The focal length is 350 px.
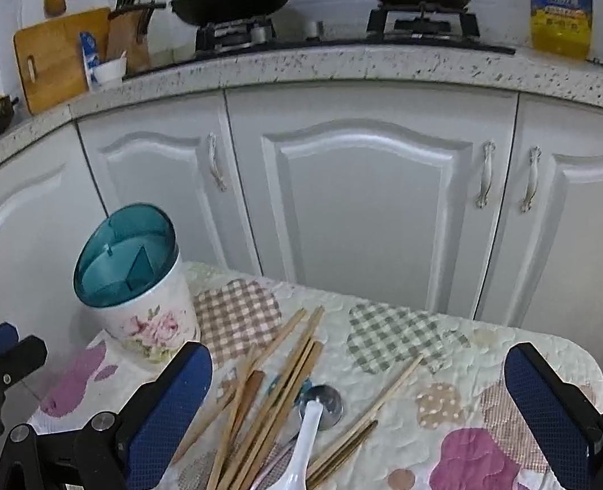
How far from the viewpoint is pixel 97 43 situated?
2.796 ft

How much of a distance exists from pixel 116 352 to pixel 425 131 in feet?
1.641

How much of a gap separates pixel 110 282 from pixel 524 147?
21.83 inches

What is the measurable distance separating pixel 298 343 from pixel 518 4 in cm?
97.6

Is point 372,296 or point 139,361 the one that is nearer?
point 139,361

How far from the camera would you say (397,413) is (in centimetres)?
27.2

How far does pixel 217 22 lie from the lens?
26.28 inches

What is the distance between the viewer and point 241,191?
629 mm

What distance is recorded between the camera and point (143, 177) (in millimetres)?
696

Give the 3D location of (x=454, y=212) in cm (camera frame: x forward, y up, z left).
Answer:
(50.5, 5.2, -23.6)

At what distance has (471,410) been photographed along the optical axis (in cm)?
25.7

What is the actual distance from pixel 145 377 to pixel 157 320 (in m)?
0.092

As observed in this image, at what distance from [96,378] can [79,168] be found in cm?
58.7

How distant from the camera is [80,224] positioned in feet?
2.443

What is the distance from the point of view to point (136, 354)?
1.041ft

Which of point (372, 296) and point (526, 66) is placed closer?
point (526, 66)

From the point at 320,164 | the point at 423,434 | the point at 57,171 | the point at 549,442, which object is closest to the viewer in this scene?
the point at 549,442

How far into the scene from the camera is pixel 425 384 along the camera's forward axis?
0.954ft

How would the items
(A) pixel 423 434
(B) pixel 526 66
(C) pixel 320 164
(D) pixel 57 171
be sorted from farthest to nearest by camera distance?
(D) pixel 57 171
(C) pixel 320 164
(B) pixel 526 66
(A) pixel 423 434

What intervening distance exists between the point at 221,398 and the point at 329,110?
40.0 cm

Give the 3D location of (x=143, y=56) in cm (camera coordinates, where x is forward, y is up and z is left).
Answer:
(92.0, 59.5, 53.1)

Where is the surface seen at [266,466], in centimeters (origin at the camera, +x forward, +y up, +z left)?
(24.8, -18.3, 3.6)

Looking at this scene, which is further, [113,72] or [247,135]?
[113,72]
